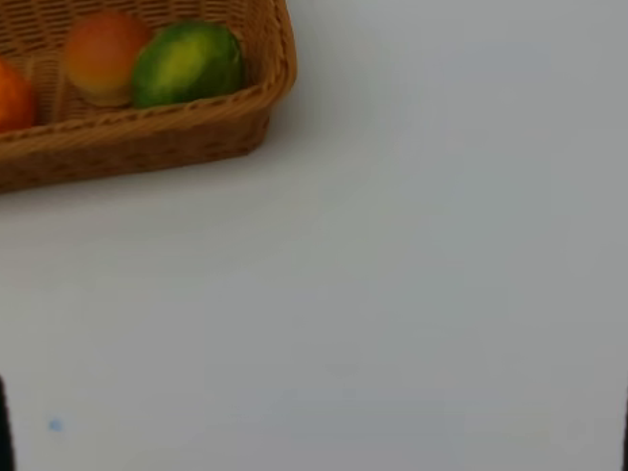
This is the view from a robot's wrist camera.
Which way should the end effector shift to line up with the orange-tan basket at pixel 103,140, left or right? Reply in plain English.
The side of the gripper that the orange-tan basket at pixel 103,140 is on is the left.
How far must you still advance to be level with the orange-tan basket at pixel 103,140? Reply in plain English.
The approach depth from the fingertips to the orange-tan basket at pixel 103,140 is about 0.355 metres.
